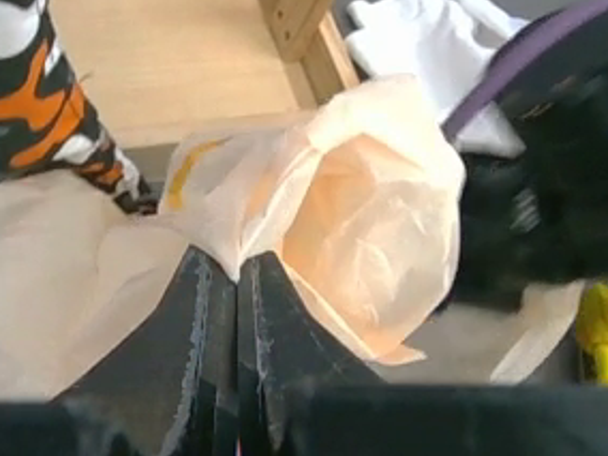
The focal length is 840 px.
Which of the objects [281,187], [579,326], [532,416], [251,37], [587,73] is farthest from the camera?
[251,37]

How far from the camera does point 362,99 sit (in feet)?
0.488

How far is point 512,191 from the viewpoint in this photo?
0.370 m

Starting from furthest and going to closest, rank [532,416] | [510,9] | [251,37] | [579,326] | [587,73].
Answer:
[510,9] → [251,37] → [579,326] → [587,73] → [532,416]

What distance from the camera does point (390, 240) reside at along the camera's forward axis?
153mm

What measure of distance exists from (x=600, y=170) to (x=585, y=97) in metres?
0.035

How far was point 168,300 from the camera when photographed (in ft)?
0.380

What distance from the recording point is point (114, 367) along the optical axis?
92mm

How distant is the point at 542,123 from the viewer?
31.4 cm

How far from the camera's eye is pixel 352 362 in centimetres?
9.4

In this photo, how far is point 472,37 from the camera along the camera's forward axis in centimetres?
74.6

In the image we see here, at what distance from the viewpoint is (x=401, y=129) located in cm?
15.0

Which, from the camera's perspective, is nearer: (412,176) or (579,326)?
(412,176)

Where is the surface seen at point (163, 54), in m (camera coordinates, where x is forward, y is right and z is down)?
(0.673, -0.115, -0.142)

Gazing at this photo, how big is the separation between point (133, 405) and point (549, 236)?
1.027 feet

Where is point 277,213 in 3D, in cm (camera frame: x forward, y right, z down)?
(14.0, -0.5, -0.3)

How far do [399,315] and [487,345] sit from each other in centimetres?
28.6

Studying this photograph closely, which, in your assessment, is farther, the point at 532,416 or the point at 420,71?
the point at 420,71

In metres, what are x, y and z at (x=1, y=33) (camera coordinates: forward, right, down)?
(0.256, -0.096, -0.061)

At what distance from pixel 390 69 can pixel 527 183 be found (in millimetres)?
385

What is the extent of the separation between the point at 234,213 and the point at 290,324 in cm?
4.0

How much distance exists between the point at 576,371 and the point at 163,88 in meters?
0.377
